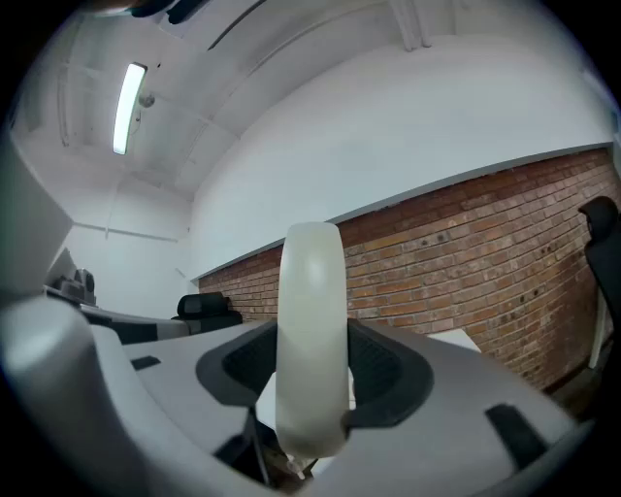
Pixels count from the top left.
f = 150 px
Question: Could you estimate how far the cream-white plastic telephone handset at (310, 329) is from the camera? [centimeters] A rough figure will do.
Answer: 9 cm from the camera.

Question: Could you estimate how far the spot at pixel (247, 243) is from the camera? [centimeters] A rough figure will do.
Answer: 114 cm from the camera.

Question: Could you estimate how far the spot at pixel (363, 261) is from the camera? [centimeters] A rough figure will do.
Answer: 78 cm from the camera.

